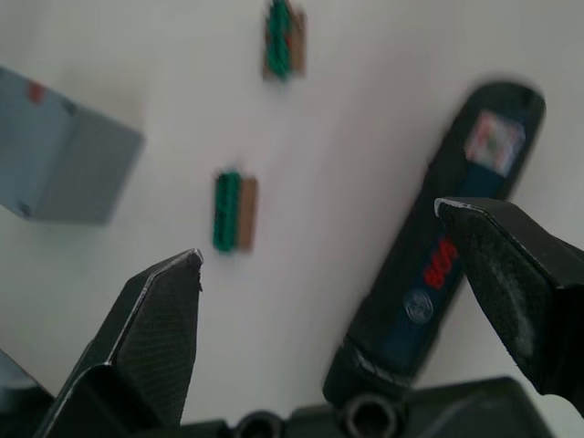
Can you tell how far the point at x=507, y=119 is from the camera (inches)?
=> 6.0 inches
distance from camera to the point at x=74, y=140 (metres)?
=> 0.190 metres
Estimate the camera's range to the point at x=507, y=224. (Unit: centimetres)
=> 7.4 centimetres
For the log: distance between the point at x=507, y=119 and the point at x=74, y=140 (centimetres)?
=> 21.3 centimetres
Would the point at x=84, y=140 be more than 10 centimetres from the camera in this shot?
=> Yep
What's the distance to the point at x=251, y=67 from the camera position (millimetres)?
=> 225 millimetres
